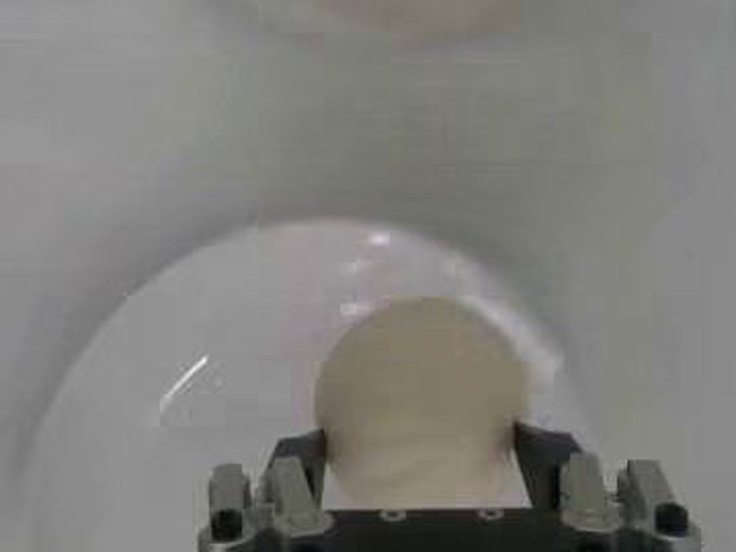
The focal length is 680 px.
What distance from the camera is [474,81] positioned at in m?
0.44

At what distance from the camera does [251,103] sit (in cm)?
39.8

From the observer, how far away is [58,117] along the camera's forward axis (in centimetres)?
37.0

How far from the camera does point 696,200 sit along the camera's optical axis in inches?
18.60

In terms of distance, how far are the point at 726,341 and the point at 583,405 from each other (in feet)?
0.41

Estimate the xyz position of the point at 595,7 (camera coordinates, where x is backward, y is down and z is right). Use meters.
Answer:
(-0.467, -0.187, 0.159)

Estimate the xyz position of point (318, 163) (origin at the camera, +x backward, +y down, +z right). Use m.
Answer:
(-0.404, -0.067, -0.029)

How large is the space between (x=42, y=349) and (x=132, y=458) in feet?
0.24

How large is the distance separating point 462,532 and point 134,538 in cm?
25.6

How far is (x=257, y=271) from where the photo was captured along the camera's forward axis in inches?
14.42

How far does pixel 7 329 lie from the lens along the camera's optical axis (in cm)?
35.2

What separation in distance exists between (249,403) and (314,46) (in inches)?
8.43

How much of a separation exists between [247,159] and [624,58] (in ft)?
0.90

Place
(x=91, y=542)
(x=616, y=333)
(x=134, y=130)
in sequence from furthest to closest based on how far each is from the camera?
1. (x=616, y=333)
2. (x=134, y=130)
3. (x=91, y=542)

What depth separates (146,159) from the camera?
379 millimetres

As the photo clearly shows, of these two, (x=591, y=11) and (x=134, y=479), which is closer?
(x=134, y=479)

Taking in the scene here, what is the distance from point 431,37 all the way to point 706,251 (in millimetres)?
244

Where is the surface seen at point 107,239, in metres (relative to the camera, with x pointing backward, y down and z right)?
(-0.369, -0.020, -0.140)

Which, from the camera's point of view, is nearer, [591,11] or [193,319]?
[193,319]

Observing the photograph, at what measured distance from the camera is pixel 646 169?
0.46 metres

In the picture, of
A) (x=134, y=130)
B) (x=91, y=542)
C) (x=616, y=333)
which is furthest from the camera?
(x=616, y=333)

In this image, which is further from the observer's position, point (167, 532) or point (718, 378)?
point (718, 378)

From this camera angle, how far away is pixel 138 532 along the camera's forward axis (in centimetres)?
35.2
